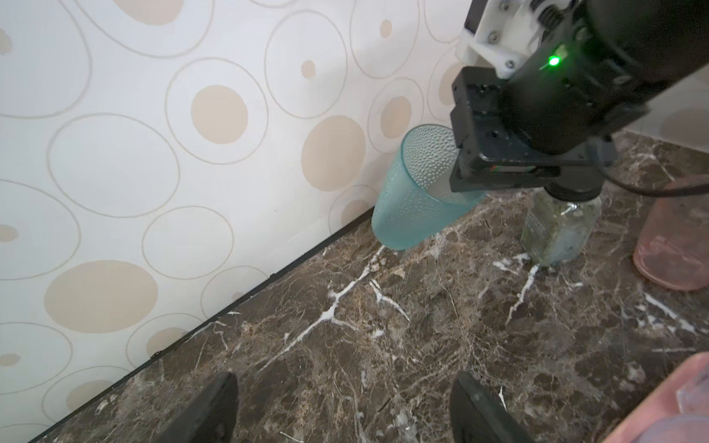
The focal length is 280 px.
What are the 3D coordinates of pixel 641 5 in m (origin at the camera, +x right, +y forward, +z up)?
(0.110, 0.114, 0.078)

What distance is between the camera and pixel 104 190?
0.28m

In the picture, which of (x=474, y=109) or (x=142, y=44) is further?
(x=142, y=44)

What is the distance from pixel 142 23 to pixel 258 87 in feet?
0.35

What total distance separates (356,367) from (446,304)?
121mm

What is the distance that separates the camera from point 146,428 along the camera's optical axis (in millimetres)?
303

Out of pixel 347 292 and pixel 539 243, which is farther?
pixel 347 292

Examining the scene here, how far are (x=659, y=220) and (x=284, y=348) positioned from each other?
0.45 m

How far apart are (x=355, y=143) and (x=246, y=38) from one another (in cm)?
18.5

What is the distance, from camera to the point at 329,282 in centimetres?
37.6

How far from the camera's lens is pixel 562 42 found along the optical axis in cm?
14.2

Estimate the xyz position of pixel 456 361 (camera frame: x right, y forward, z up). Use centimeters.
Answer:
(10.1, 27.9, -13.1)

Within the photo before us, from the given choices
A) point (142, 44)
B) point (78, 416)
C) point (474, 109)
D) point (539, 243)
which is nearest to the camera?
point (474, 109)

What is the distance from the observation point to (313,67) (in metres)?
0.33

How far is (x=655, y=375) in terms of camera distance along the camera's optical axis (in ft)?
0.79

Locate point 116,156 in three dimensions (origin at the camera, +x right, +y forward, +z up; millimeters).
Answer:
(-237, 267, 60)

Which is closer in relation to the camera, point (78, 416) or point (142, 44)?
point (142, 44)

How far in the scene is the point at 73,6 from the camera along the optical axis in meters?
0.21

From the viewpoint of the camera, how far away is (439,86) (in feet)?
1.46

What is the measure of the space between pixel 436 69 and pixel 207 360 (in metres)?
0.49

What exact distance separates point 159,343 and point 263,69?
37.7 cm

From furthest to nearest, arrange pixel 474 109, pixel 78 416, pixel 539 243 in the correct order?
pixel 78 416 > pixel 539 243 > pixel 474 109

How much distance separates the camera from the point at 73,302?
1.005 feet
